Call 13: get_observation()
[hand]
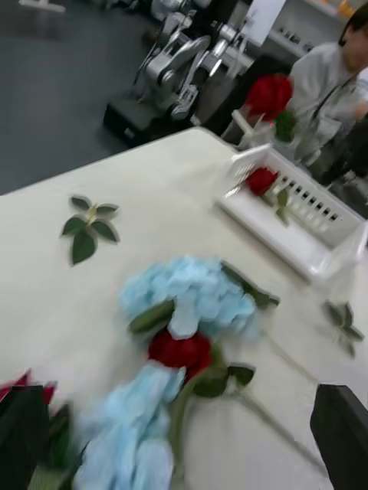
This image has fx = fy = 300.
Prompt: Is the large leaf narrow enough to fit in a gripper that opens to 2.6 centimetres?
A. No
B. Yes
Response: A.

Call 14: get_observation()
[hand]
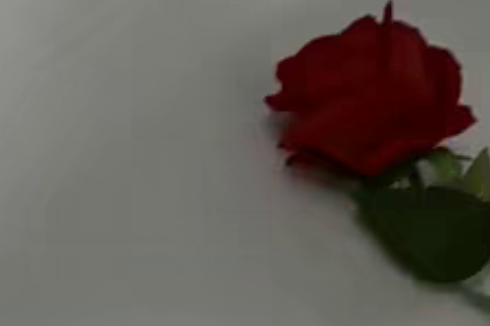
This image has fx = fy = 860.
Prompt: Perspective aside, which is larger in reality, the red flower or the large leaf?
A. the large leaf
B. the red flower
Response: B.

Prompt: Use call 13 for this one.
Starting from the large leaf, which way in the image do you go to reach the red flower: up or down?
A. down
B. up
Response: A.

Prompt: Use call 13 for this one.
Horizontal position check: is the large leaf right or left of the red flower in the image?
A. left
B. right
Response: A.

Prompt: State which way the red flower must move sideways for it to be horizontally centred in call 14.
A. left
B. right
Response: A.

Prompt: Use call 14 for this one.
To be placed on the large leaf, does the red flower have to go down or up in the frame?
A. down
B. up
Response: A.

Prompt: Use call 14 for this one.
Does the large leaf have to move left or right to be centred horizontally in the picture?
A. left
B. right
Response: A.

